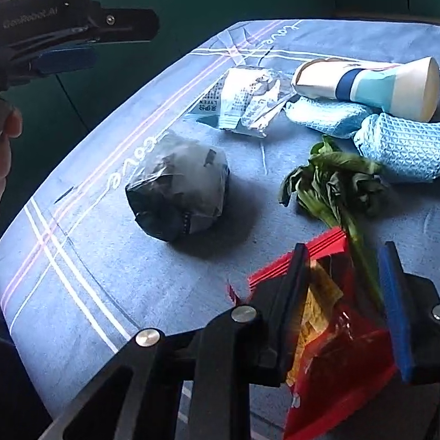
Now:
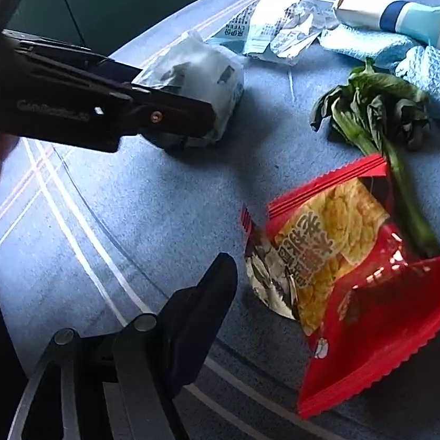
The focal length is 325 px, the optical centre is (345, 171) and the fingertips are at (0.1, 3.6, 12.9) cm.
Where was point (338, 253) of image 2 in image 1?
[306, 321]
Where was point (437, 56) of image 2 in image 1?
[388, 125]
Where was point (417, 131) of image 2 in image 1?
[373, 200]
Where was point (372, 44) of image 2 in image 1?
[331, 115]
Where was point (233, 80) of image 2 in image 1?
[217, 161]
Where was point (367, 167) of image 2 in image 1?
[328, 242]
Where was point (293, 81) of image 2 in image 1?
[265, 152]
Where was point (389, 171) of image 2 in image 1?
[348, 243]
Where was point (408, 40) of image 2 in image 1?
[363, 109]
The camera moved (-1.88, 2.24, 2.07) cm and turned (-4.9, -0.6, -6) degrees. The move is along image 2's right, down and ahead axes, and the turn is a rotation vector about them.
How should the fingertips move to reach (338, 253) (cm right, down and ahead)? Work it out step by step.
Match in image 1: (306, 321)
Lens distortion: too large to triangulate
Depth: about 10.9 cm
Right of the camera = (x - centre x) * depth / focal length = (338 - 345) * 10.9 / 325 = -0.2 cm
Down from the camera = (y - centre y) * depth / focal length = (253 - 171) * 10.9 / 325 = 2.8 cm
Offset = (right, down, depth) - fingertips = (-0.2, 2.8, 10.9) - (0.1, 3.6, 12.9) = (-0.3, -0.8, -2.0) cm
Is that point where the fingertips would close? maybe
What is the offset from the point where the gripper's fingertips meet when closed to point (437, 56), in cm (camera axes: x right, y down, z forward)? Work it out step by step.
Match in image 1: (388, 125)
Lens distortion: too large to triangulate
Depth: about 16.0 cm
Right of the camera: about 4.9 cm
Down from the camera: about -6.1 cm
Offset = (right, down, depth) - fingertips = (4.9, -6.1, 16.0) - (0.1, 3.6, 12.9) = (4.8, -9.7, 3.1) cm
Is that point where the fingertips would close? no
